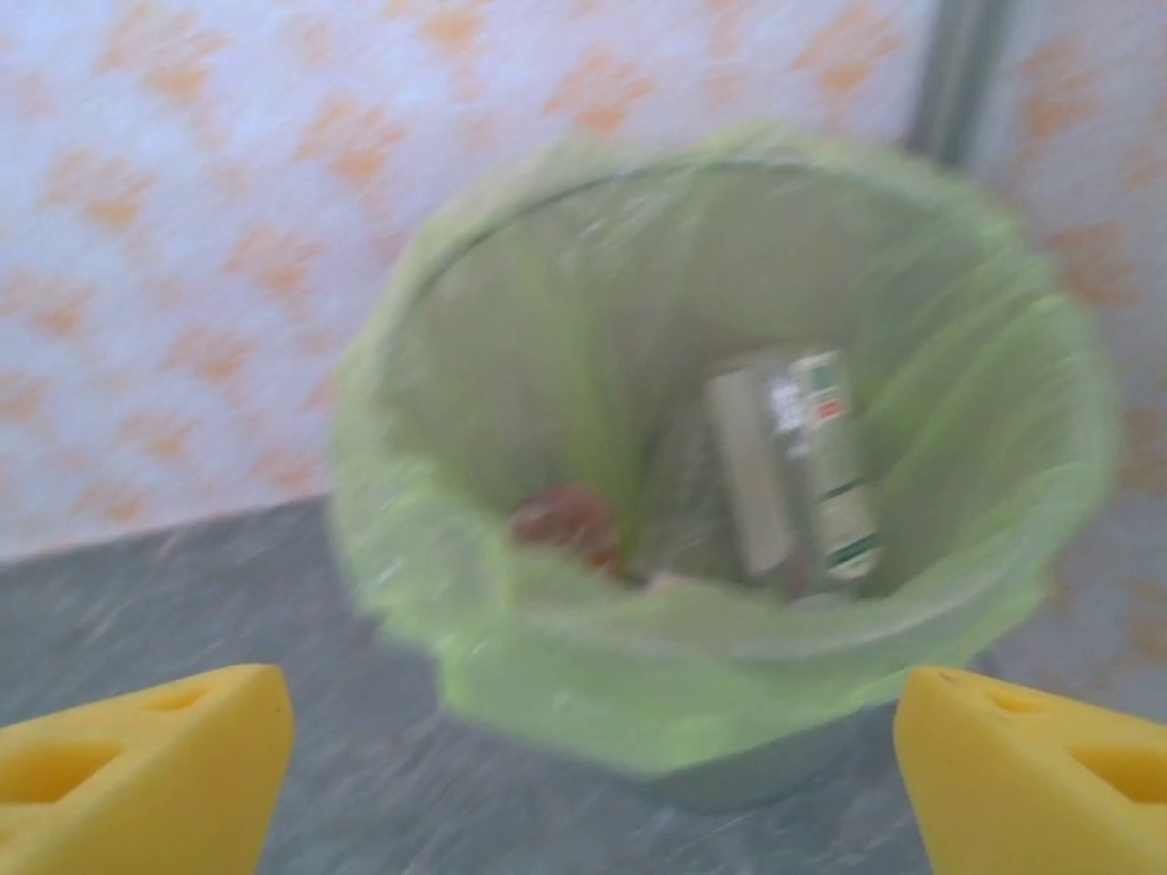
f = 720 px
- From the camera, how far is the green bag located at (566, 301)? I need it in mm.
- 373mm.
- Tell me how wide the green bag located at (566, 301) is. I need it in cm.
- 26.7cm.
